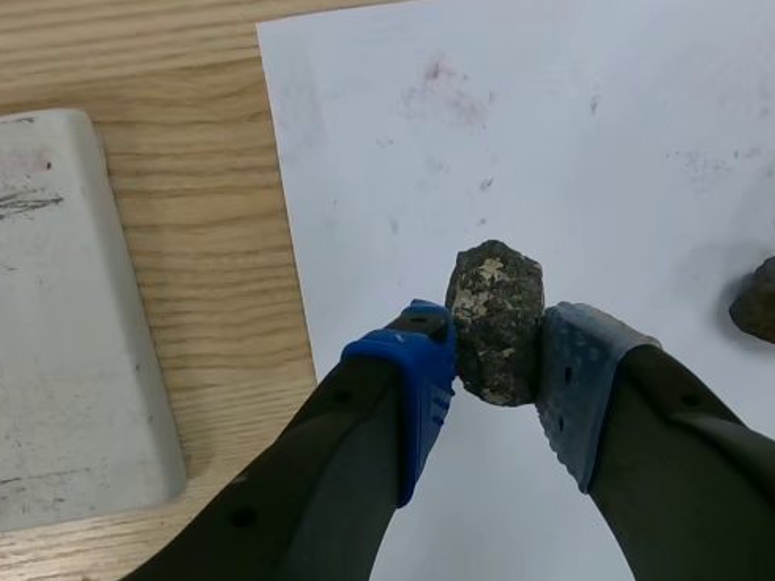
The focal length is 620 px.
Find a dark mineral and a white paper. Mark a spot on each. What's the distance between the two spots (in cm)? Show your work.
Dark mineral: pixel (496, 284), depth ~ 13.7 cm
White paper: pixel (651, 128), depth ~ 15.8 cm
Difference across the image ~ 5.9 cm
Depth difference = 15.8 - 13.7 = 2.1 cm
Distance = sqrt(difference across the image**2 + depth difference**2) = sqrt(5.9**2 + 2.1**2) = 6.3 cm
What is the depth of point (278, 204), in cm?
15.8
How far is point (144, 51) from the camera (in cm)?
15.0
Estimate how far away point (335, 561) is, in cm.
9.2
